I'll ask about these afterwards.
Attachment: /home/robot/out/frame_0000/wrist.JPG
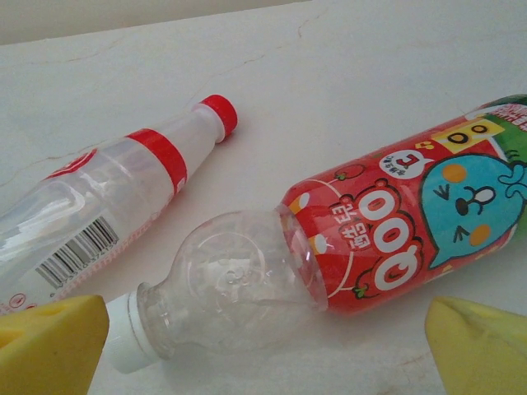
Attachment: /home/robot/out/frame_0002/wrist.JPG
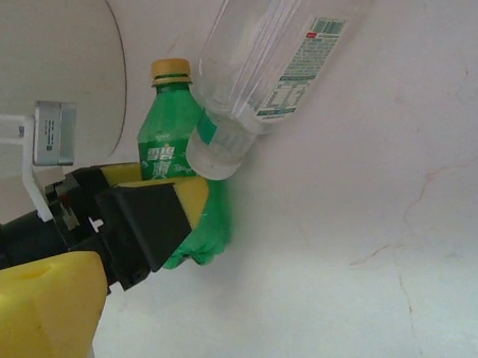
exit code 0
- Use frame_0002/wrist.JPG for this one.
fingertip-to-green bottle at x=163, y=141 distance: 23.5 centimetres
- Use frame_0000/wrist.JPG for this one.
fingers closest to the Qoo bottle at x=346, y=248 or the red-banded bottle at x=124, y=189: the Qoo bottle
